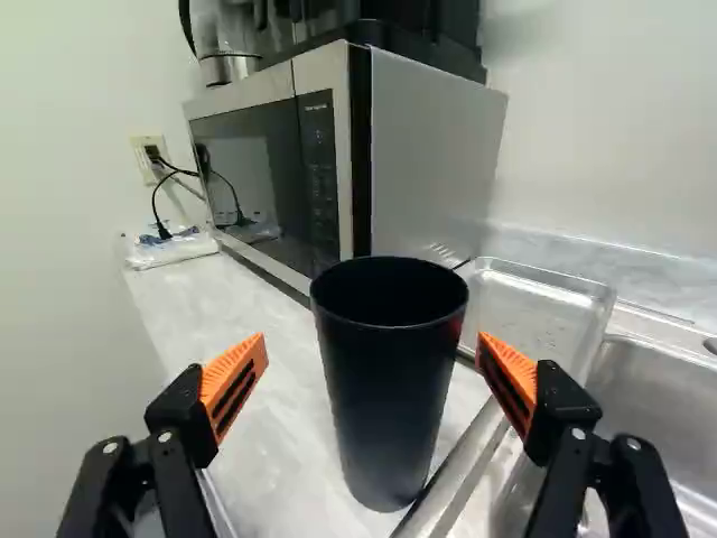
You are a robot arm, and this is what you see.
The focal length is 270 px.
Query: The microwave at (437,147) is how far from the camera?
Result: 13.9 inches
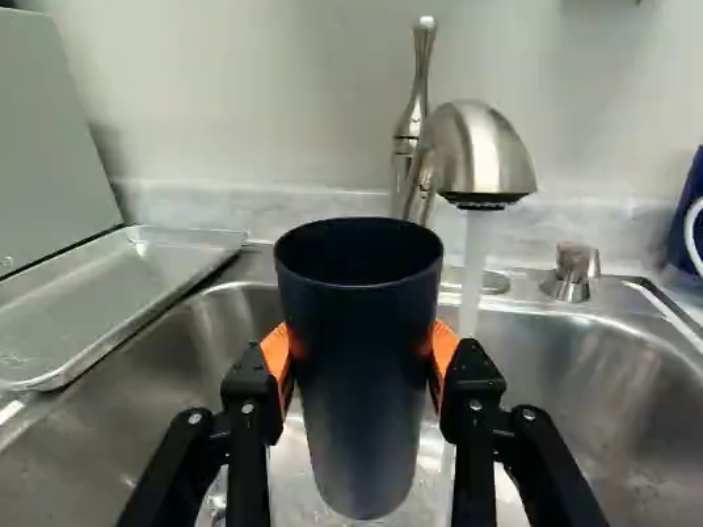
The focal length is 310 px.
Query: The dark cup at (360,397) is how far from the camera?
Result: 5.4 inches
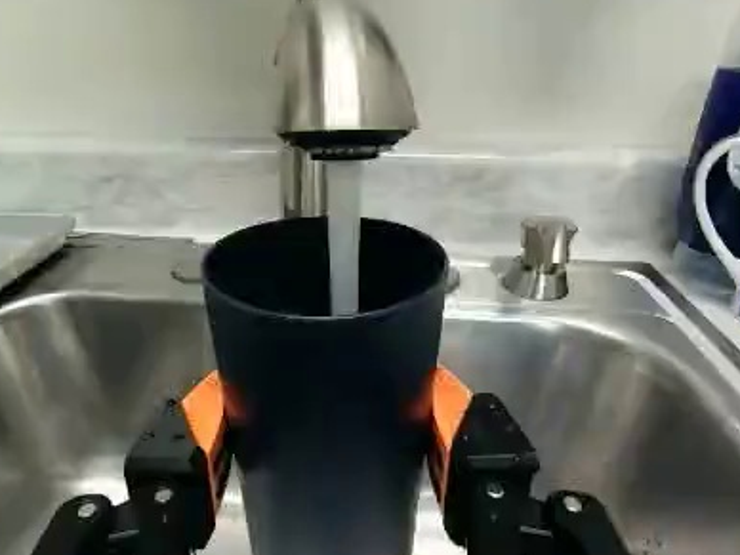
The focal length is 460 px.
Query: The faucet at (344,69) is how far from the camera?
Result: 6.1 inches
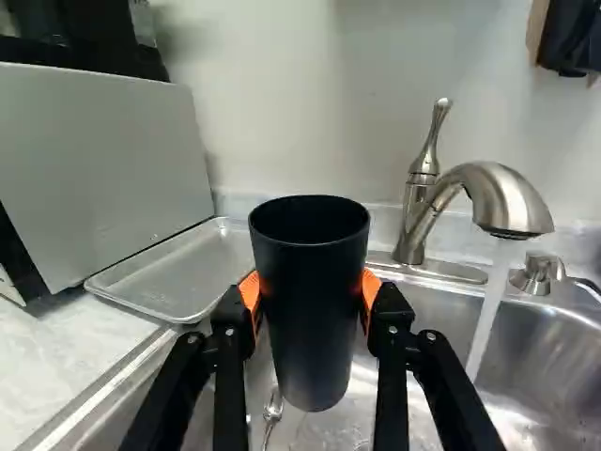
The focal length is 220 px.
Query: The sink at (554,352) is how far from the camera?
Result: 12.8 inches
